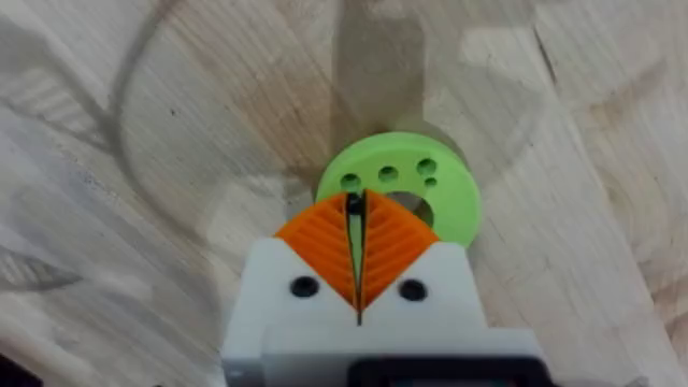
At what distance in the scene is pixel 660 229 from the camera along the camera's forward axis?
23.5cm

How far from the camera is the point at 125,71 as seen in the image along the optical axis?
0.624ft

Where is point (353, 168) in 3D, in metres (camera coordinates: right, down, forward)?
(0.002, -0.010, 0.202)

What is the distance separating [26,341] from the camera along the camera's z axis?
0.28 meters

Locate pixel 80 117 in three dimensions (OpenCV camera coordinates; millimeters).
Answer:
(-137, -36, 201)

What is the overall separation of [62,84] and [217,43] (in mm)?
81

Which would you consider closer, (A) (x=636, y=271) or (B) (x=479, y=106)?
(B) (x=479, y=106)

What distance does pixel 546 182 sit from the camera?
0.22 metres

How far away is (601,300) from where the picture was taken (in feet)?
0.86

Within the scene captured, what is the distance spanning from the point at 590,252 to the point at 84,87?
29.8cm

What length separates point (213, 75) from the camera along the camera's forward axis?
19.1cm

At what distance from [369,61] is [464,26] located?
4.6 centimetres

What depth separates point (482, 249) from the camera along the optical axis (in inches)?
9.49

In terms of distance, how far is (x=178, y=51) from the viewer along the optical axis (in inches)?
7.32

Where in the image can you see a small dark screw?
(353, 202)

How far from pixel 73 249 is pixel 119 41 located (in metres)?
0.14

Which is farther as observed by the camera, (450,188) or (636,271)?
(636,271)

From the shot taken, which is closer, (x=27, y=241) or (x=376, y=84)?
(x=376, y=84)
